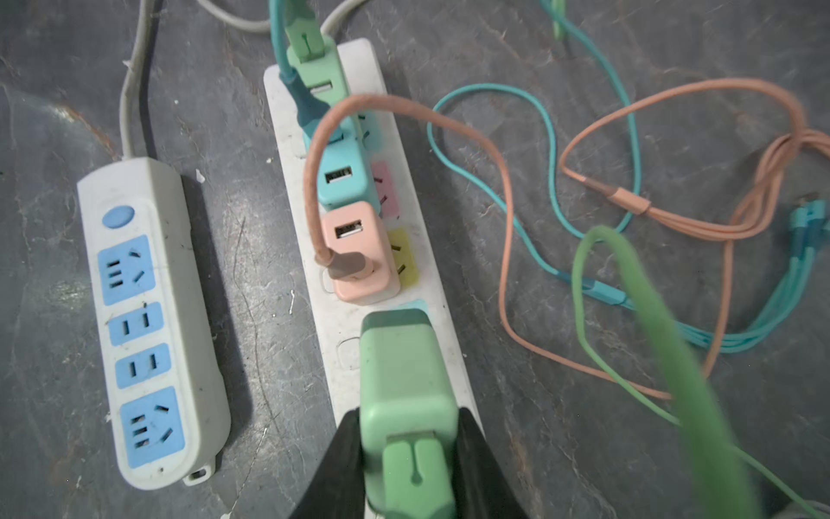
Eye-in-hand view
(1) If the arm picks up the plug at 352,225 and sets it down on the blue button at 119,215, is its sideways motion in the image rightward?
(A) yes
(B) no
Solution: B
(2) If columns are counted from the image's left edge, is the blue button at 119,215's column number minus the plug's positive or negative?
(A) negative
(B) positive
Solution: A
